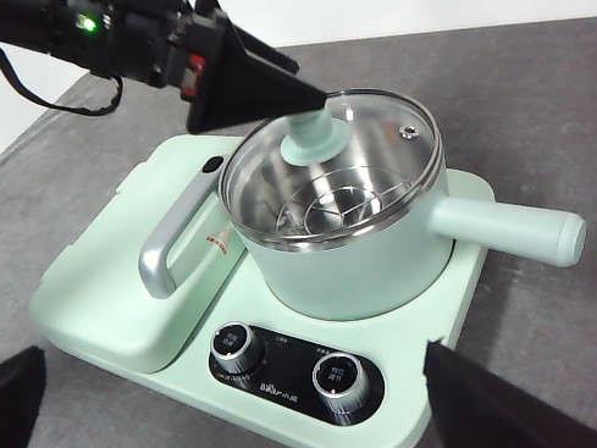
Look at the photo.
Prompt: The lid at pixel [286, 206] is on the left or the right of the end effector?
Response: Right

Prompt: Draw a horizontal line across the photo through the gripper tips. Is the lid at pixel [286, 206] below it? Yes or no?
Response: No

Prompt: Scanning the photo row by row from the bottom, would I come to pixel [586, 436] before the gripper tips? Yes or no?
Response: Yes

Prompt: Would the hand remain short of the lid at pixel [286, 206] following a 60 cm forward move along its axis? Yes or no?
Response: No

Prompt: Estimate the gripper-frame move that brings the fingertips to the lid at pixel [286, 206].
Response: Right: 3.7 cm, down: 5.5 cm and forward: 27.0 cm

